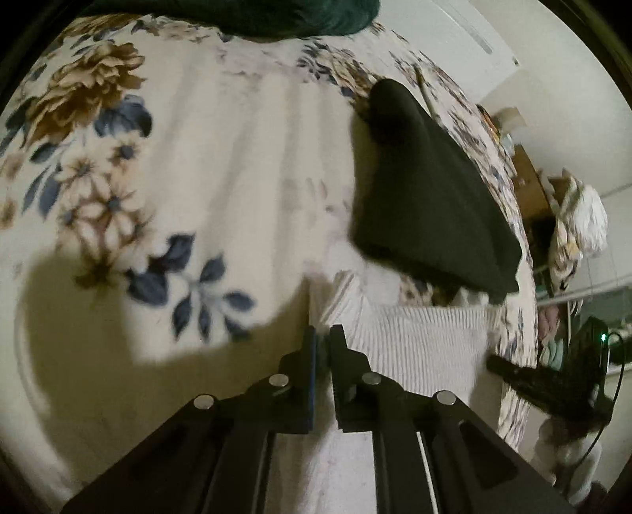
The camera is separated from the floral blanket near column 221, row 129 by fifteen centimetres.
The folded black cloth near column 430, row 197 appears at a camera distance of nineteen centimetres.
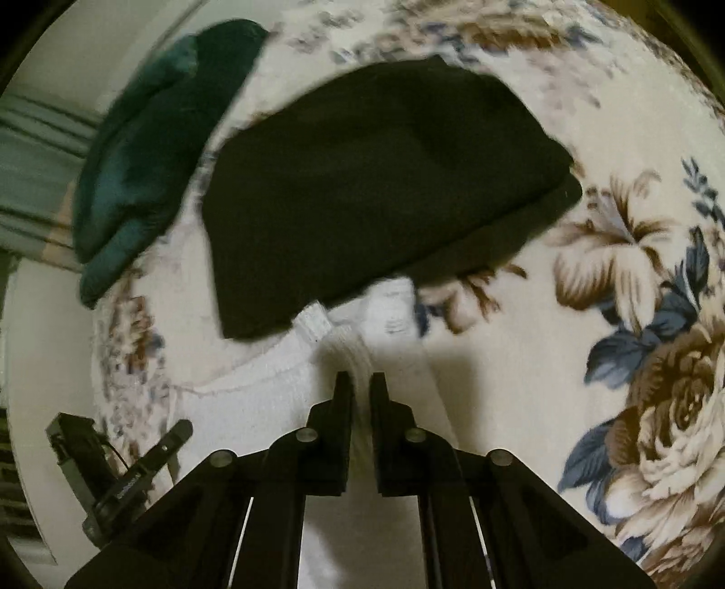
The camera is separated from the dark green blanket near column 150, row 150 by twenty-eight centimetres.
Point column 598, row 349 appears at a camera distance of eleven centimetres.
